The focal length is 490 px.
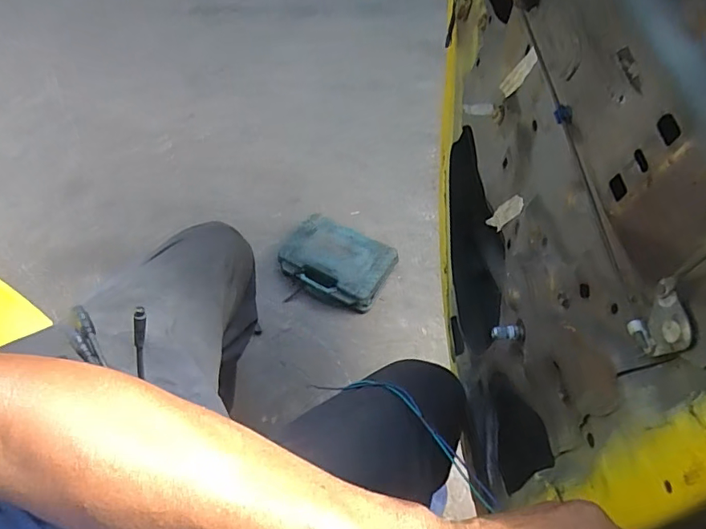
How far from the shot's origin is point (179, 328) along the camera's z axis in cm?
50.8

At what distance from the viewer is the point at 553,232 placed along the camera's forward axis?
1.336ft

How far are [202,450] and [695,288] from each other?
0.846 ft

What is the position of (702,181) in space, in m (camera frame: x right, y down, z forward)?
(0.161, -0.038, 0.232)

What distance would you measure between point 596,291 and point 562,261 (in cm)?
5.4

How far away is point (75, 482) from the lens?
8.88 inches

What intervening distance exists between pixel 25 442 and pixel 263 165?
1.11m

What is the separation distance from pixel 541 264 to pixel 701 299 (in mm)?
173

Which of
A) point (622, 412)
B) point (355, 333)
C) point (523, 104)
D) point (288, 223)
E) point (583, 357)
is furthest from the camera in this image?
point (288, 223)

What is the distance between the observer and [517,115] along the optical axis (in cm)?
48.6

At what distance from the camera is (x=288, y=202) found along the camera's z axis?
4.068 feet

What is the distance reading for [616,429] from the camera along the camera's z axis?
0.29m

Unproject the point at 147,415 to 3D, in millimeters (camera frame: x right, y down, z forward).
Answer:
(-105, 77, 246)

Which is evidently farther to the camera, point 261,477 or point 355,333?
point 355,333

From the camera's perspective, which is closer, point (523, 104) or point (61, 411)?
point (61, 411)

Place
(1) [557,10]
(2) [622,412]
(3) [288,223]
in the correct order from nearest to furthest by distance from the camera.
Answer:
(2) [622,412] < (1) [557,10] < (3) [288,223]

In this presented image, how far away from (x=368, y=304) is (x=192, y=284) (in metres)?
0.57

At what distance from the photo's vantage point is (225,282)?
586 mm

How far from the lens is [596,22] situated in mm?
301

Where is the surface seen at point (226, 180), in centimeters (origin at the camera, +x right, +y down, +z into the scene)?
(-32.7, -21.6, 124.7)

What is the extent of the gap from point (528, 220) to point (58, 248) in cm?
110.7

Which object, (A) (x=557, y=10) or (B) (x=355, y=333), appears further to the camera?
(B) (x=355, y=333)

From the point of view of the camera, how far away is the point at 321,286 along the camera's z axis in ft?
3.52
